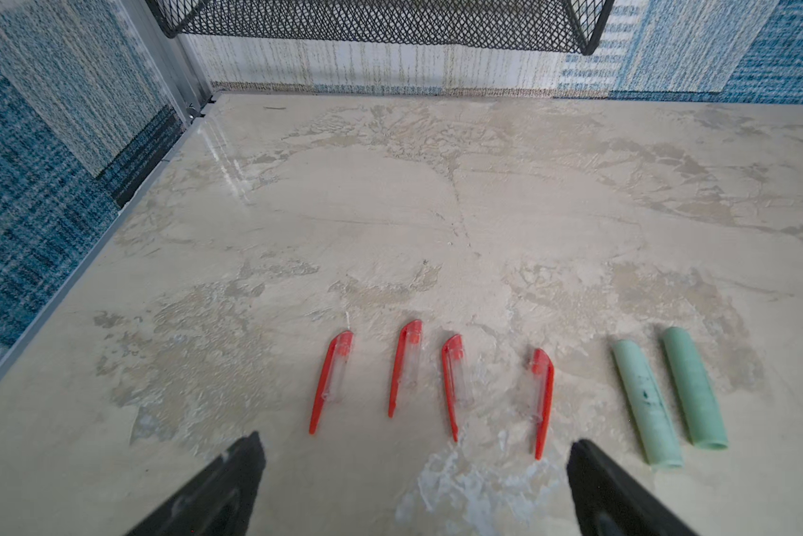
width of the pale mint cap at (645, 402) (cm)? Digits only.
1.7
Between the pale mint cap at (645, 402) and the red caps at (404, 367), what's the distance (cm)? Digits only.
12.2
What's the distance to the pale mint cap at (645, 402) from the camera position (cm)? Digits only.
15.7
